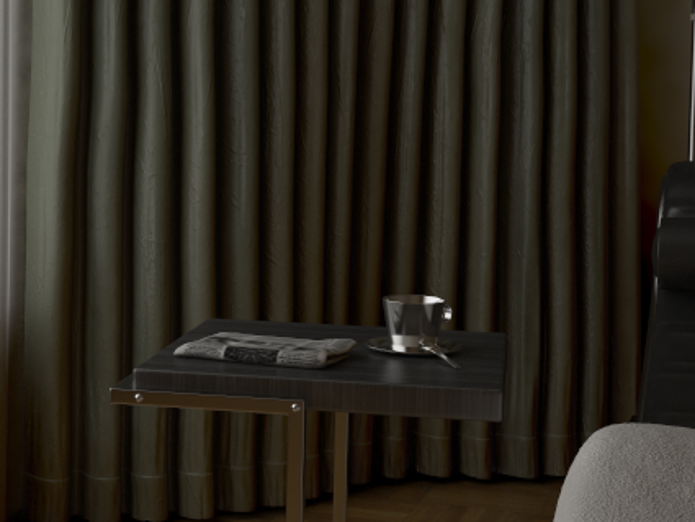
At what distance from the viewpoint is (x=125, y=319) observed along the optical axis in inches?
120

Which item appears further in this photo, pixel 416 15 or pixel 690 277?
pixel 416 15

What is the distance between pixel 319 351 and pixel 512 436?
1516mm

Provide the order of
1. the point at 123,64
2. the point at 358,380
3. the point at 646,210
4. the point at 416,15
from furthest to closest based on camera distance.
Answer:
1. the point at 646,210
2. the point at 416,15
3. the point at 123,64
4. the point at 358,380

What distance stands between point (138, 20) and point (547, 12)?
1057 millimetres

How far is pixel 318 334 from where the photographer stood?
240 cm

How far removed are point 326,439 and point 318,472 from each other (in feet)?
0.27

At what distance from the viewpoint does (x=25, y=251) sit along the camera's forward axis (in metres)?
2.96

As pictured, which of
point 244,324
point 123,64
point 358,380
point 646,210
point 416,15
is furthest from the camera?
point 646,210

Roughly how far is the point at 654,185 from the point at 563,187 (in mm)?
423

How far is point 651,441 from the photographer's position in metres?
1.76

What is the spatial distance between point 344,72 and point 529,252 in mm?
643

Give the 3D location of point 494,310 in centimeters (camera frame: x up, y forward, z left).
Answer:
(-11, 347, -34)

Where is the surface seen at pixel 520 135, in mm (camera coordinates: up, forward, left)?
(300, 3457, -408)

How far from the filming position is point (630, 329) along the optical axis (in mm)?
3604

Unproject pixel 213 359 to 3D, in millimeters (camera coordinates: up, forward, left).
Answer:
(-144, 2134, 198)

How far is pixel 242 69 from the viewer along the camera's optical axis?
3037 mm

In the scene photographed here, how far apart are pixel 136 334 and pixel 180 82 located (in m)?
0.54

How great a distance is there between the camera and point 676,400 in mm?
2484

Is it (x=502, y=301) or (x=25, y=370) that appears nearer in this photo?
(x=25, y=370)

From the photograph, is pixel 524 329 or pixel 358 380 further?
pixel 524 329

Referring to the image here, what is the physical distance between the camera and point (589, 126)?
11.6ft

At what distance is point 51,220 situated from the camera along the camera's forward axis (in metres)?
2.90
